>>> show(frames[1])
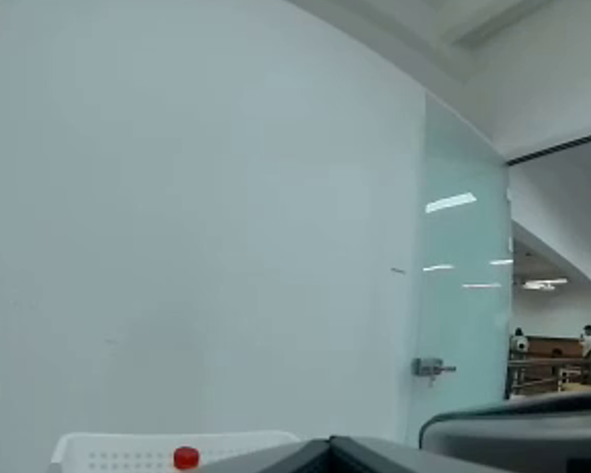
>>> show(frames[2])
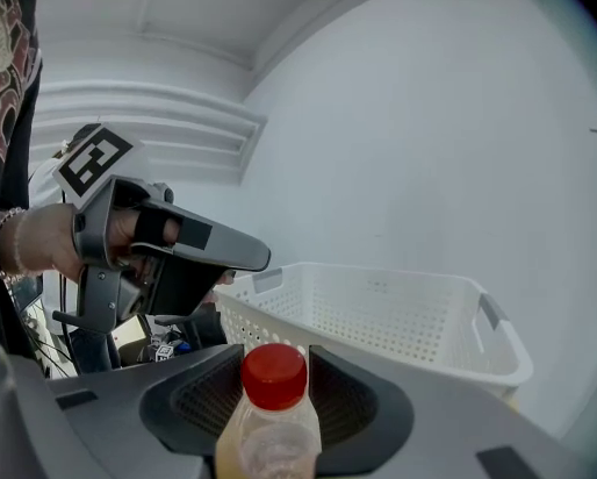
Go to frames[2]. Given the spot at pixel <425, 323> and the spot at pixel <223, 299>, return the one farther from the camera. The spot at pixel <425, 323>
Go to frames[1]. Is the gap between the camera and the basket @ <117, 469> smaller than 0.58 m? Yes
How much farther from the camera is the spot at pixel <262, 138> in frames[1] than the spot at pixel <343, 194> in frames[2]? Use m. 0.196 m
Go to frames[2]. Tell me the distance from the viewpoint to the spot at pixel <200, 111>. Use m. Approximately 1.056 m
